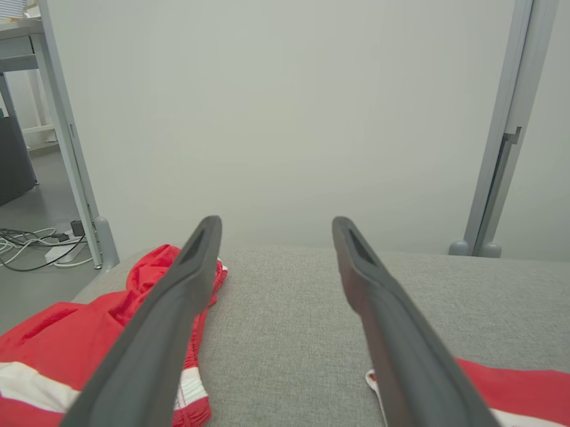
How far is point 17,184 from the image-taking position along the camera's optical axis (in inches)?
65.50

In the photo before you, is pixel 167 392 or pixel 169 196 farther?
pixel 169 196

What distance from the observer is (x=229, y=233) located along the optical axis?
2.552 ft

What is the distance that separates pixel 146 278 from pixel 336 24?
0.55 m

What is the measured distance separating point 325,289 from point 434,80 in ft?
1.54

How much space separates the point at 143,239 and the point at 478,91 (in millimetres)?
899

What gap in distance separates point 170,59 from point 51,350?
59.3cm

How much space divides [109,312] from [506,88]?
28.08 inches

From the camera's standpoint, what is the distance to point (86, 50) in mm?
645

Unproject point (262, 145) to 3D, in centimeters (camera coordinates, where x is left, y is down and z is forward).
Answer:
(4.9, -15.7, 66.5)

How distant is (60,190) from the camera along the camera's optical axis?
1788mm

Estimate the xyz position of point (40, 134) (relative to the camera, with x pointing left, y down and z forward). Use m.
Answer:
(2.469, -0.802, 2.863)

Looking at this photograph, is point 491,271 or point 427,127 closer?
point 491,271

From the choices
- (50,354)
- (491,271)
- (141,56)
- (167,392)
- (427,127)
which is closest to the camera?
(167,392)

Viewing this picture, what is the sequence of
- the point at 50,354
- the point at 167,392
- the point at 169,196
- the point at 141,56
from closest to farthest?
the point at 167,392 → the point at 50,354 → the point at 141,56 → the point at 169,196

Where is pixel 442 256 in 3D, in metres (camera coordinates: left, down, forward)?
(-0.221, 0.061, 0.406)

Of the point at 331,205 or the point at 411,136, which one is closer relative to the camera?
the point at 411,136

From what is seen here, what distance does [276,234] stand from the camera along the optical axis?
756mm

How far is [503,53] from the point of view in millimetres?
509

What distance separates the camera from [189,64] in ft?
2.03

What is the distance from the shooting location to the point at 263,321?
0.958 ft

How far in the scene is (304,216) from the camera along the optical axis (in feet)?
2.36

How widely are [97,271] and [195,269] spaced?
1188 mm
